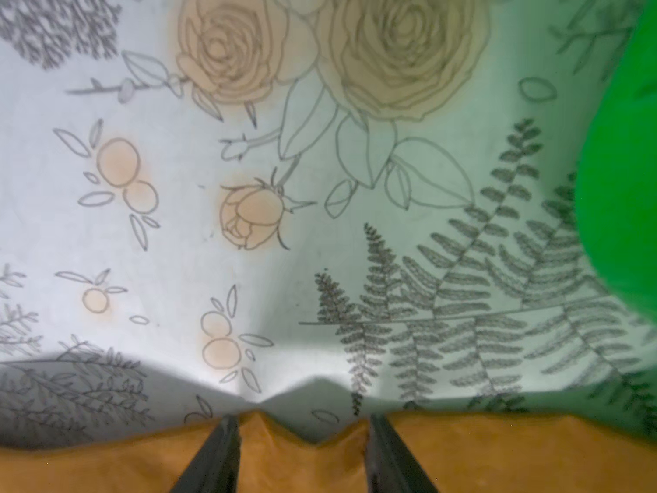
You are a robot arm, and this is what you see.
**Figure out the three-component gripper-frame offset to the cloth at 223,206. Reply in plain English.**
2.3 centimeters to the left, 6.4 centimeters up and 1.9 centimeters forward in the hand's frame.

